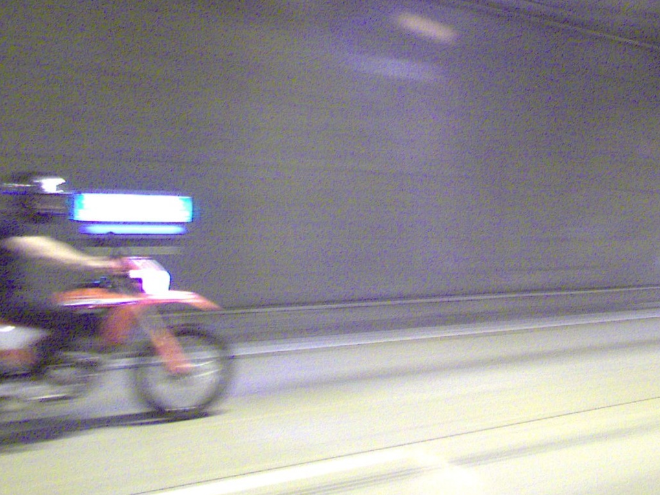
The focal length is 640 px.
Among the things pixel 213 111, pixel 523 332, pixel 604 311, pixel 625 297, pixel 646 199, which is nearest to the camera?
pixel 523 332

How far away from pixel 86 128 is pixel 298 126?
261 centimetres

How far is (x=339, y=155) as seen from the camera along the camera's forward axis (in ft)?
31.0

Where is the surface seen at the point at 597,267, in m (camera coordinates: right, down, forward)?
(5.02, 0.38, 11.41)

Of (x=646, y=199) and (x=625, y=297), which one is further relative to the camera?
(x=646, y=199)

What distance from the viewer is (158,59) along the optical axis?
332 inches

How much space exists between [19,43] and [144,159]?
1.77 meters

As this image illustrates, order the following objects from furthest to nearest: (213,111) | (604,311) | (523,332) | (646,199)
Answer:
1. (646,199)
2. (604,311)
3. (213,111)
4. (523,332)

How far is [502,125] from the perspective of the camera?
34.0 ft

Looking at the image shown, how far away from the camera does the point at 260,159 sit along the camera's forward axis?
357 inches

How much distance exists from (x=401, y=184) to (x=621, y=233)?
4866 millimetres

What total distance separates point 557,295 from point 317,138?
193 inches

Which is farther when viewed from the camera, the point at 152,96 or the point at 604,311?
the point at 604,311

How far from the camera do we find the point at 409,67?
9.70m

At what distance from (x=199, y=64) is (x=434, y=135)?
11.8ft

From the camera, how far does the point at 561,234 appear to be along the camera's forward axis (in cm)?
1107

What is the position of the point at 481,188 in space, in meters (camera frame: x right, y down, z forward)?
(2.50, -0.93, 10.29)

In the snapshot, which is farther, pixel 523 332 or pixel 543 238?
pixel 543 238

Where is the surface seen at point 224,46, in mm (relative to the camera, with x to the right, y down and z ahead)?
(-1367, -2556, 8738)

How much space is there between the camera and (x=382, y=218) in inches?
383

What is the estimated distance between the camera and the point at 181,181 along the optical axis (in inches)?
343

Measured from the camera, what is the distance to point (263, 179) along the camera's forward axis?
9.04 metres

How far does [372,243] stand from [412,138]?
1700 millimetres
